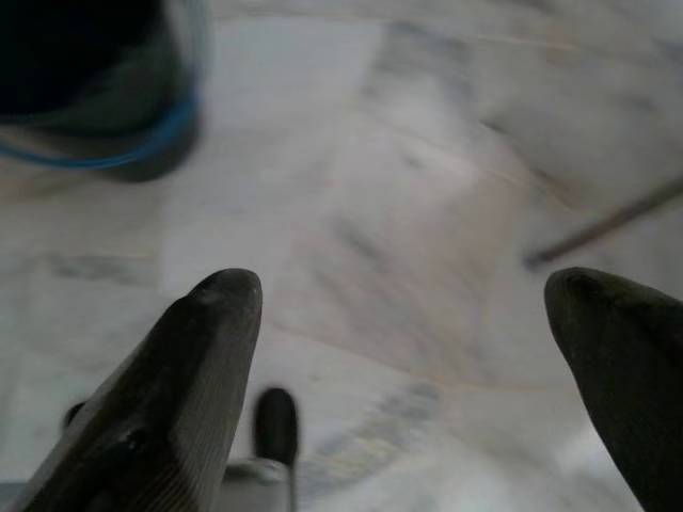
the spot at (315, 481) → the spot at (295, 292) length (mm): 281
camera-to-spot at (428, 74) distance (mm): 797
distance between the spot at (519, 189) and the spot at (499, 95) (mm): 181
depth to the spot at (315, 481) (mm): 639
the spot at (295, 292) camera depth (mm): 675
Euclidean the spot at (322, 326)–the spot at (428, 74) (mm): 503
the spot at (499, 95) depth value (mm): 804
